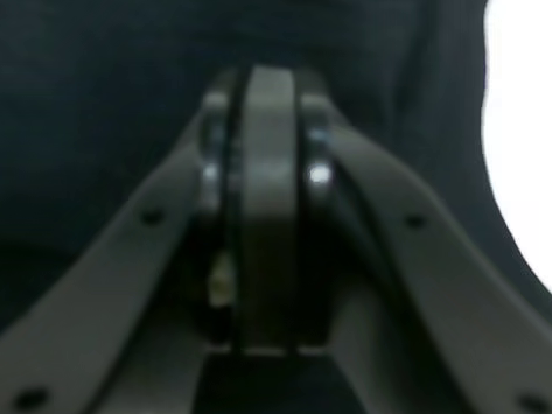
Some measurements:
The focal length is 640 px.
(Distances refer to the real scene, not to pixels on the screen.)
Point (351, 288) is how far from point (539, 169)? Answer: 0.147 metres
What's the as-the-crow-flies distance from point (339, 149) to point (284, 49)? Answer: 0.086 metres
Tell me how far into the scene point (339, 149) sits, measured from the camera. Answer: 0.101 metres
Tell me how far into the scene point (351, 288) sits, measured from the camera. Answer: 0.090 metres
